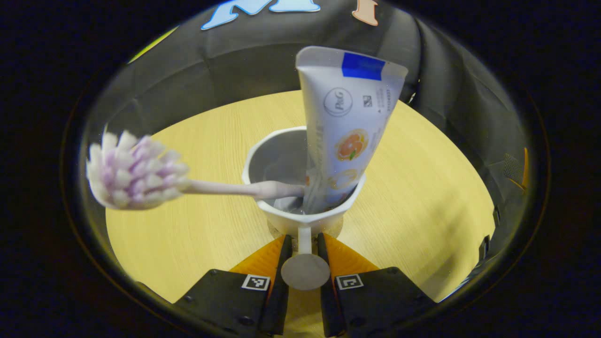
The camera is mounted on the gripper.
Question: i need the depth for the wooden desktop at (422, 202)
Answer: About 8.9 inches

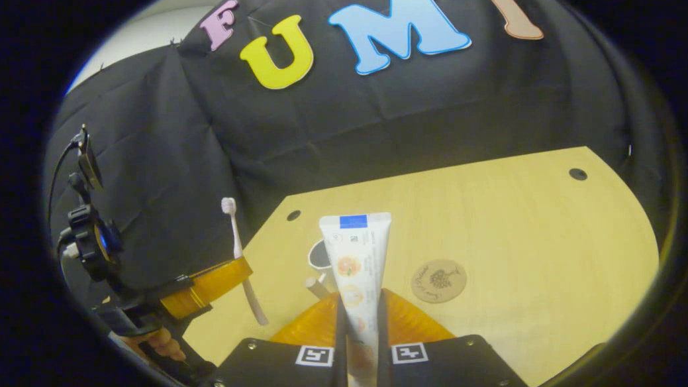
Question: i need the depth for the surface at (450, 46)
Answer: About 14.9 inches

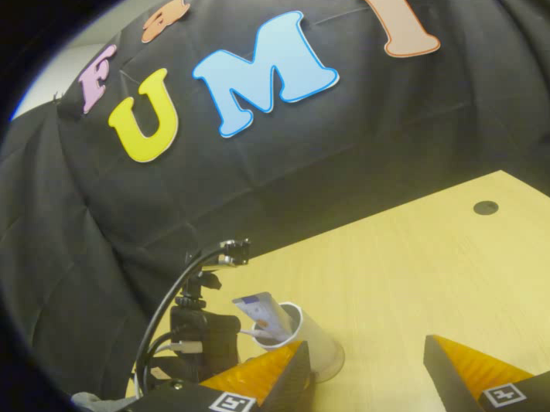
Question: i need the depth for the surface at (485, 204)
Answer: About 14.7 inches

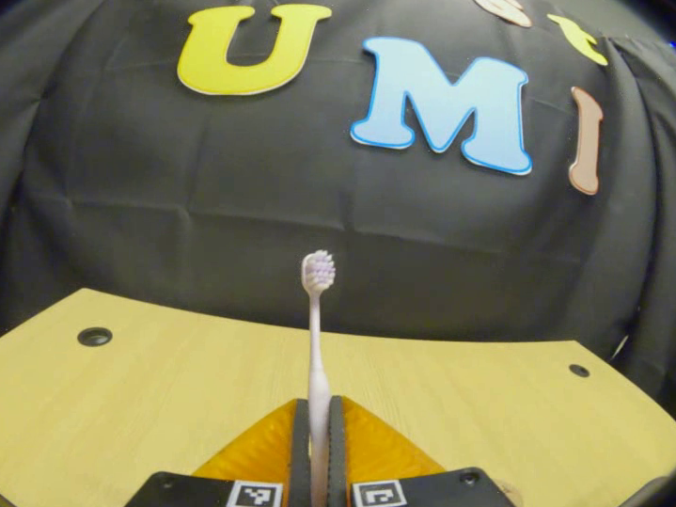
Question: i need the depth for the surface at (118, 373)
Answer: About 12.5 inches

